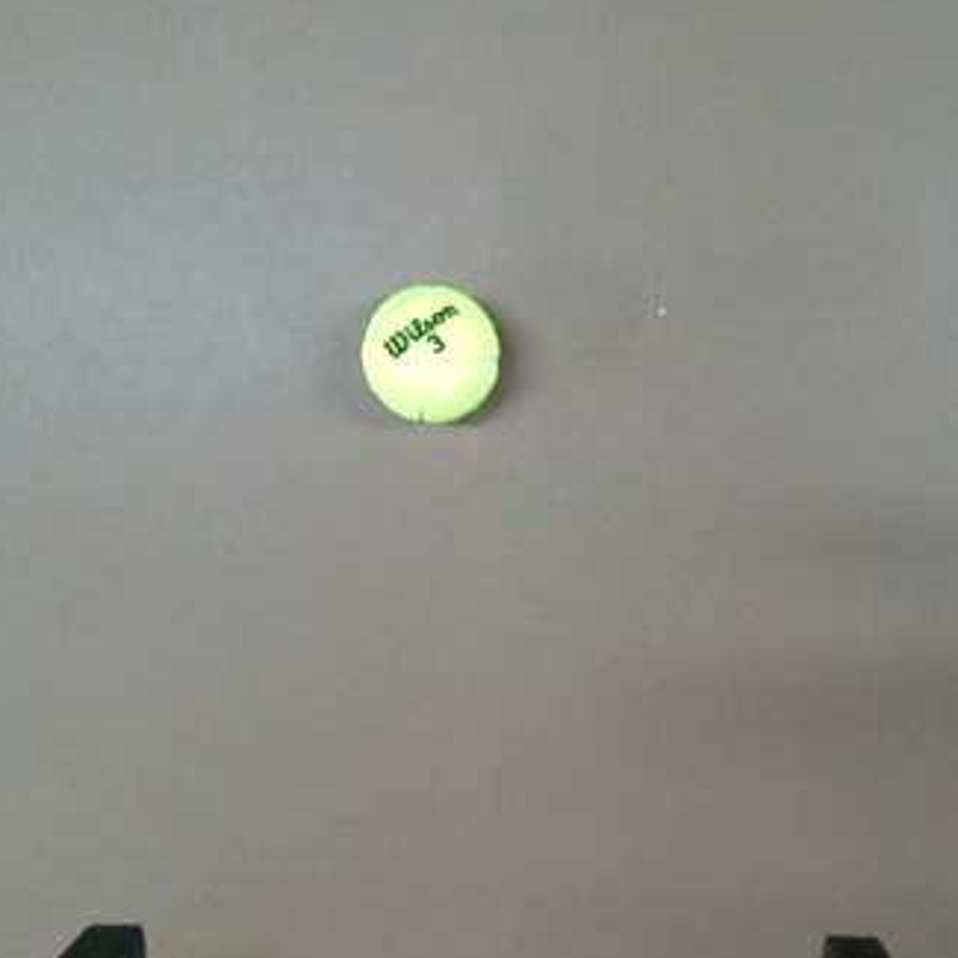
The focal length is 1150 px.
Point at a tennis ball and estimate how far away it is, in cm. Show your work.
Pixel: (431, 355)
Edges: (361, 353), (502, 353)
Apparent span = 502 − 361 = 141 px
Actual span ≈ 6.9 cm
Depth = focal length × actual span ÷ apparent span = 1150 × 6.9 ÷ 141 = 56.3 cm
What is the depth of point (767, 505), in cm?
62.2
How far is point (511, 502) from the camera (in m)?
0.623
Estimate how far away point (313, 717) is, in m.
0.641
